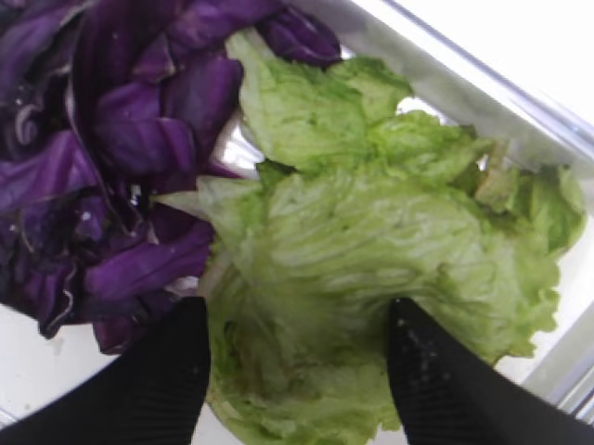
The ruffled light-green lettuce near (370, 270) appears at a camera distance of 11.3 cm.
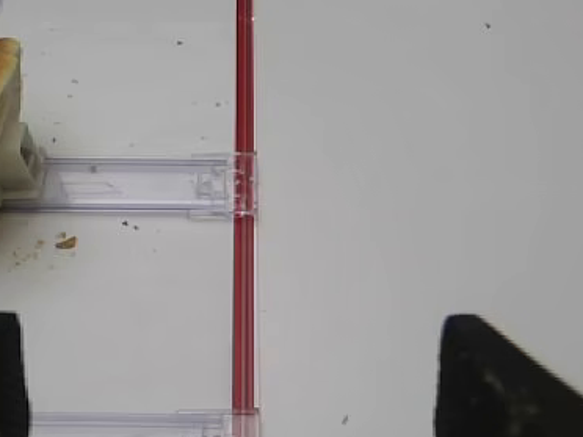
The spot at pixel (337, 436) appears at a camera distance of 34.1 cm.
